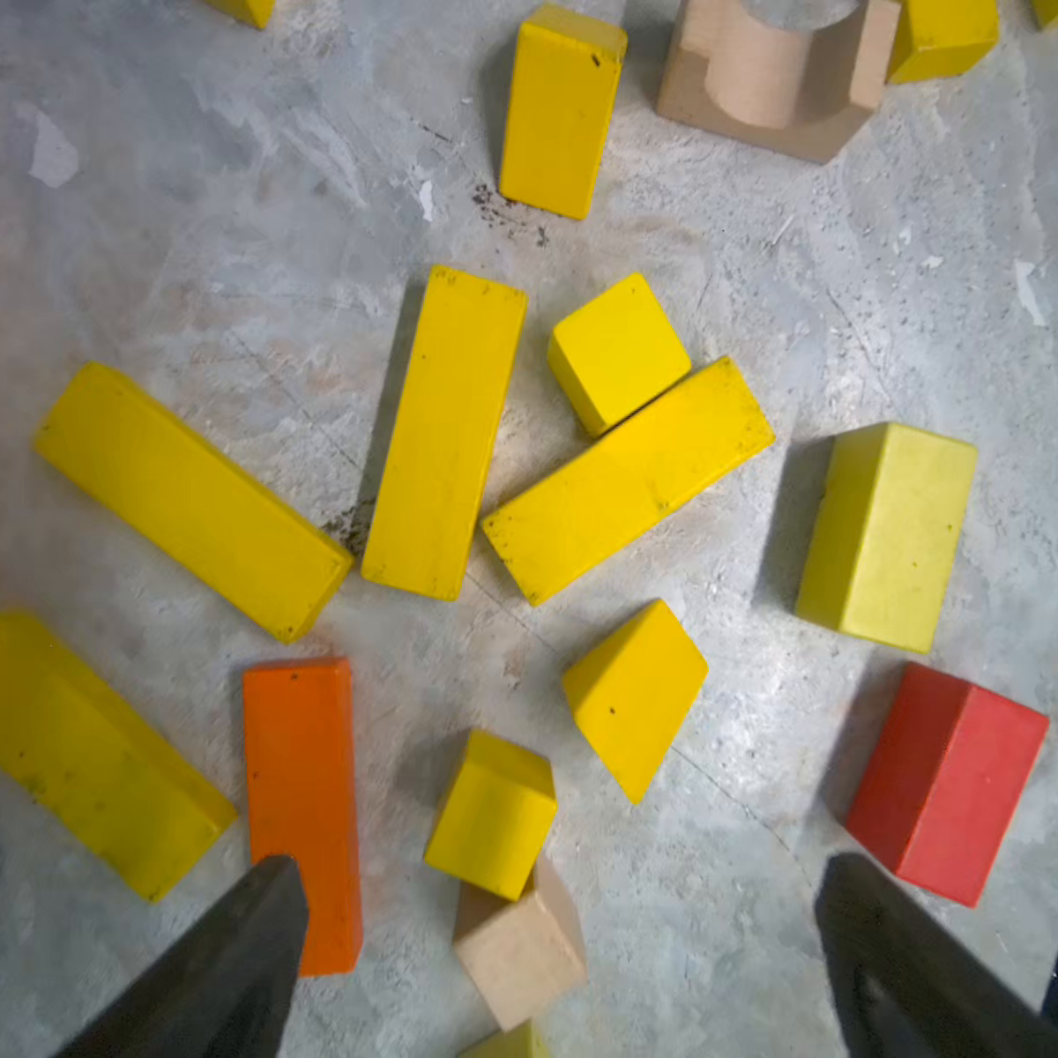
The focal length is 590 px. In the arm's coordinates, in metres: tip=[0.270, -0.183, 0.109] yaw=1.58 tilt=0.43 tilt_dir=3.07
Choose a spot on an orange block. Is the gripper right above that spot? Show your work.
Orange block: at (298, 699)
Where the gripper would land: (550, 686)
Error right in the image ≈ -0.075 m
Error up in the image ≈ 0.002 m
Image right, in the arm's axes = (cos(yaw), sin(yaw)) = (cos(1.58), sin(1.58)) = (-0.009, 1.000)
Image up, in the arm's axes = (-sin(yaw), cos(yaw)) = (-1.000, -0.009)
Move = error right × image right + error up × image up = -0.075 × (-0.009, 1.000) + 0.002 × (-1.000, -0.009) = (-0.001, -0.075) m
Target = tip + move = (0.270, -0.183) + (-0.001, -0.075) = (0.269, -0.258) m
Distance to move = √((-0.001)² + (-0.075)²) = 0.075 m
Lined up (within 0.02 m)? 0.075 ≥ 0.02, so no
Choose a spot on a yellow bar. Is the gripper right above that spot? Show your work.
Yellow bar: at (115, 443)
Where the gripper would land: (550, 686)
Error right in the image ≈ -0.125 m
Error up in the image ≈ 0.072 m
Image right, in the arm's axes = (cos(yaw), sin(yaw)) = (cos(1.58), sin(1.58)) = (-0.009, 1.000)
Image up, in the arm's axes = (-sin(yaw), cos(yaw)) = (-1.000, -0.009)
Move = error right × image right + error up × image up = -0.125 × (-0.009, 1.000) + 0.072 × (-1.000, -0.009) = (-0.071, -0.126) m
Target = tip + move = (0.270, -0.183) + (-0.071, -0.126) = (0.199, -0.309) m
Distance to move = √((-0.071)² + (-0.126)²) = 0.145 m
Lined up (within 0.02 m)? 0.145 ≥ 0.02, so no
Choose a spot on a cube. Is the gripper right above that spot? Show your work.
Cube: at (956, 751)
Where the gripper would land: (550, 686)
Error right in the image ≈ 0.119 m
Error up in the image ≈ -0.013 m
Image right, in the arm's axes = (cos(yaw), sin(yaw)) = (cos(1.58), sin(1.58)) = (-0.009, 1.000)
Image up, in the arm's axes = (-sin(yaw), cos(yaw)) = (-1.000, -0.009)
Move = error right × image right + error up × image up = 0.119 × (-0.009, 1.000) + (-0.013) × (-1.000, -0.009) = (0.012, 0.119) m
Target = tip + move = (0.270, -0.183) + (0.012, 0.119) = (0.282, -0.064) m
Distance to move = √(0.012² + 0.119²) = 0.120 m
Lined up (within 0.02 m)? 0.120 ≥ 0.02, so no
